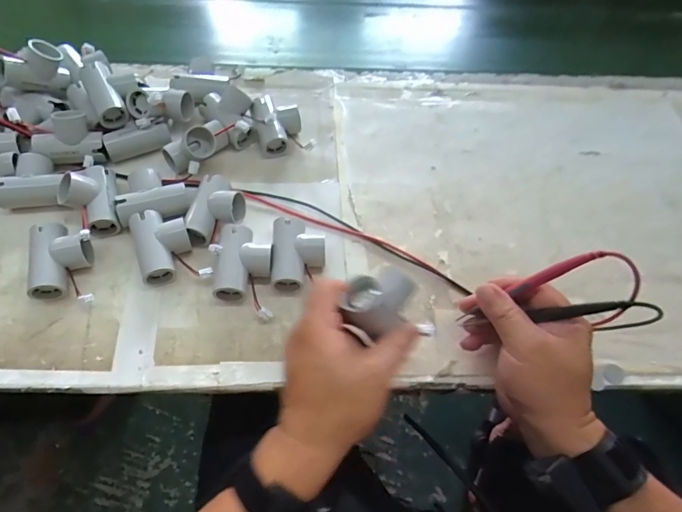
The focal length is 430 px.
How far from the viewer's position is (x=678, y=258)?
513 mm

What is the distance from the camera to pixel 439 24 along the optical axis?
1.78 meters

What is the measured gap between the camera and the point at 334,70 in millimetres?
615

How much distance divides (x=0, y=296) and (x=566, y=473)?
1.701 feet

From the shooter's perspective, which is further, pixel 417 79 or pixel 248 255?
pixel 417 79

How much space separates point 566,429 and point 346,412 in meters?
0.17

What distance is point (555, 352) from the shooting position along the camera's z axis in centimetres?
35.1

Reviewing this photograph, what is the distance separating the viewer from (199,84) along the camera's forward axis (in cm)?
52.4

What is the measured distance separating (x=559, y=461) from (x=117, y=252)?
43.6 cm

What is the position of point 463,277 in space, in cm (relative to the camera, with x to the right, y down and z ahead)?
(12.8, 2.2, 47.0)

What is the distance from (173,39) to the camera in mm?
1389

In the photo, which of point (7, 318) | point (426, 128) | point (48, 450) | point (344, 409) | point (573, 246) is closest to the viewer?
point (344, 409)

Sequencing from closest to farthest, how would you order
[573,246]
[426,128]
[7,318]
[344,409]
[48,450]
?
[344,409] < [7,318] < [573,246] < [426,128] < [48,450]

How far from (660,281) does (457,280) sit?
21.9 cm

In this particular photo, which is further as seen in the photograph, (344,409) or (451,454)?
(451,454)

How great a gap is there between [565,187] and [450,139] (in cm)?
14.7

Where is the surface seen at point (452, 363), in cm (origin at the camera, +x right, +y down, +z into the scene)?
(10.5, 10.3, 42.6)

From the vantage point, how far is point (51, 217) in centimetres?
44.8

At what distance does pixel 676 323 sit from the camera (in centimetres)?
47.1

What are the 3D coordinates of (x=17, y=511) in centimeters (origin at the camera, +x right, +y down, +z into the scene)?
(-73.0, 57.5, 90.0)

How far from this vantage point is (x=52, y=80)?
496 millimetres

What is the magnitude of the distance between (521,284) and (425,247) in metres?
0.13

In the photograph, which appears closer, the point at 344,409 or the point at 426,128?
the point at 344,409
